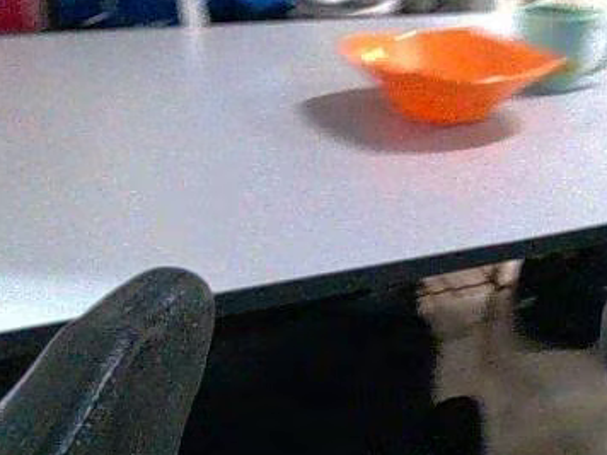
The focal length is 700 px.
distance from camera to pixel (515, 239) (centimeters)? A rough figure will do. Number only.
Answer: 41
Pixel (450, 230) to pixel (515, 239), how far (centimeters)? A rough figure will do. Number only.
Answer: 4
Distance from pixel (130, 423) to pixel (532, 215) (centimeters)? A rough figure will do. Number only.
Answer: 40
Give me the range from the camera to pixel (532, 215). Answer in centimeters. A rough figure will do. Number only.
Answer: 44
Need the farther of pixel (75, 368) and pixel (450, 230) from the camera.
Answer: pixel (450, 230)
For this image, determine the depth of pixel (23, 385). Answer in centimeters. A rough figure will do. Number only.
Answer: 7
